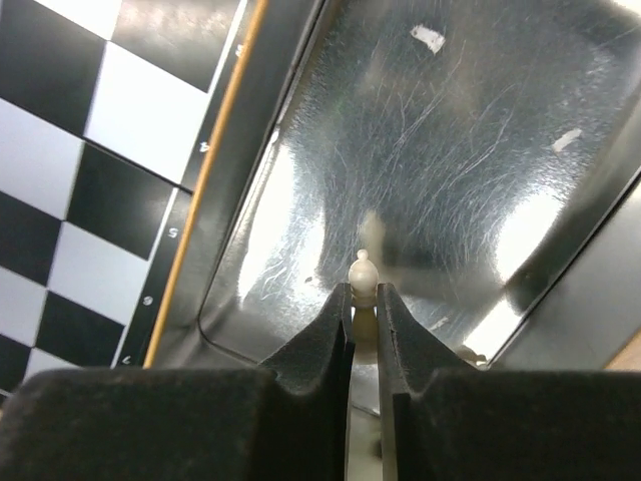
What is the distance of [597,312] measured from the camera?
124 mm

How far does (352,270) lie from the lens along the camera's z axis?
144 mm

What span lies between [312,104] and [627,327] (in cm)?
11.4

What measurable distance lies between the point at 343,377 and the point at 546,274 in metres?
0.106

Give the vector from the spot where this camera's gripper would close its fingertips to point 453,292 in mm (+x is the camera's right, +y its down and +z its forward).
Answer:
(35, 2, 11)

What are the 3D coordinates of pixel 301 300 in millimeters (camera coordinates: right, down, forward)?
(-7, 23, 173)

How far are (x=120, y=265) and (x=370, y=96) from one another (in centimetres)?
10.7

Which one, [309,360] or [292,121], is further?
[292,121]

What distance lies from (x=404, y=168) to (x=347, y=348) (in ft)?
0.244

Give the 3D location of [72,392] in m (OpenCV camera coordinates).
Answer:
(-0.019, 0.012, 0.035)

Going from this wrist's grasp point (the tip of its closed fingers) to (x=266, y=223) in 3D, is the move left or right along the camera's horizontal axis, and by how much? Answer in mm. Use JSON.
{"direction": "left", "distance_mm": 35}

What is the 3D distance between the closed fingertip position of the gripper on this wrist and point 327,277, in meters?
0.023

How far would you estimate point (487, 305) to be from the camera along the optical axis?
15.9 centimetres

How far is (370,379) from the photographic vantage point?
18.1 centimetres

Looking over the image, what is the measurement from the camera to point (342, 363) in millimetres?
85

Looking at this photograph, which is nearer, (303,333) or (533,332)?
(303,333)

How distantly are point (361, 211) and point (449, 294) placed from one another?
46 millimetres

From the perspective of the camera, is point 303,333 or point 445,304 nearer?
point 303,333

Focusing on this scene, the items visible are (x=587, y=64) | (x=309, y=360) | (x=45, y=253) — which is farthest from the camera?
(x=45, y=253)

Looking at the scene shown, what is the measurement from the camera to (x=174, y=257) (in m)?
0.160

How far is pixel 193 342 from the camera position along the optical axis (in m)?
0.187

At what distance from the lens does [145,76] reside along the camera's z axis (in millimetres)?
137

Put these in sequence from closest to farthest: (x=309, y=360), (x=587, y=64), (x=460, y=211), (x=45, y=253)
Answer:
(x=309, y=360) < (x=587, y=64) < (x=460, y=211) < (x=45, y=253)

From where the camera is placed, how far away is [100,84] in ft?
0.460

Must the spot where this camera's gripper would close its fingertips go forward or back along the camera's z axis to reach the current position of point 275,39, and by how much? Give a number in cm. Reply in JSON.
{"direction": "back", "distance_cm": 2.4}

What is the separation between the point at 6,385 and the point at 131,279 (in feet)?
0.286

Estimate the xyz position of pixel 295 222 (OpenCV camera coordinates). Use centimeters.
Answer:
(-0.8, -0.6, 16.1)
